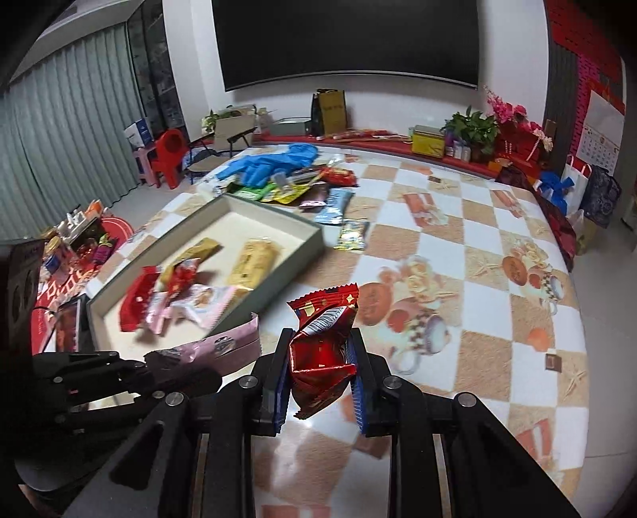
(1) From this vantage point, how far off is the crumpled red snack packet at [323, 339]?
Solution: 10.3 cm
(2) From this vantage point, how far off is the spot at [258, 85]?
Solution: 147.6 cm
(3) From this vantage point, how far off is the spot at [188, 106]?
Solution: 165.8 cm
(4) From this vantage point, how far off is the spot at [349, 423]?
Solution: 16.2 cm
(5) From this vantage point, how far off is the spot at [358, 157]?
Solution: 48.9 cm
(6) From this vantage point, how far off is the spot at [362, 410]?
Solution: 7.0 cm
